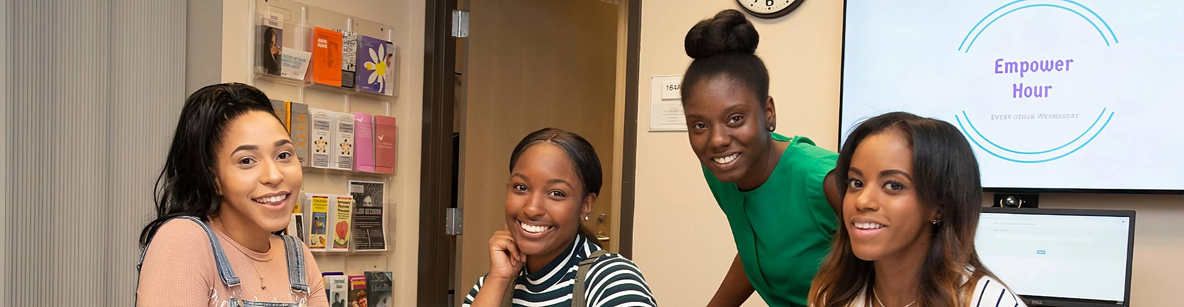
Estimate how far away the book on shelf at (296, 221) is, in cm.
299.8
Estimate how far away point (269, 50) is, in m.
2.887
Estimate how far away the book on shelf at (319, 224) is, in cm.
308.8
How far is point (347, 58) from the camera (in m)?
3.143
